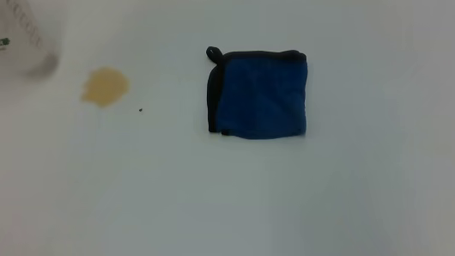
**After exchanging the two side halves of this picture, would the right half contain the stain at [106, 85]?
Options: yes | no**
yes

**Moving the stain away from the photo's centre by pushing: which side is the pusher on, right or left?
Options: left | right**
right

